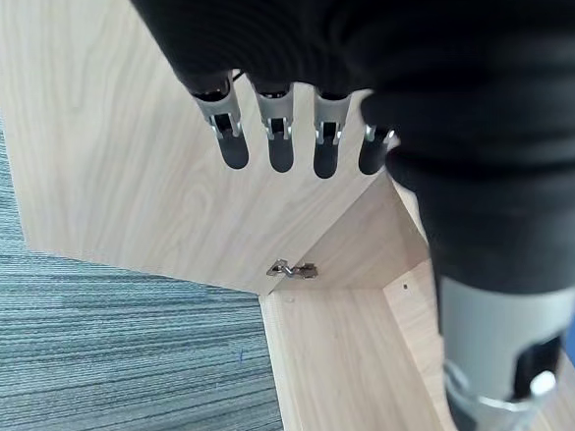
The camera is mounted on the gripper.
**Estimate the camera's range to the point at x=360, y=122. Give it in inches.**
11.7 in

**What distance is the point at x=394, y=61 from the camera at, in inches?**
2.1 in

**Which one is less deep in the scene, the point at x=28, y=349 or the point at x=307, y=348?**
the point at x=28, y=349

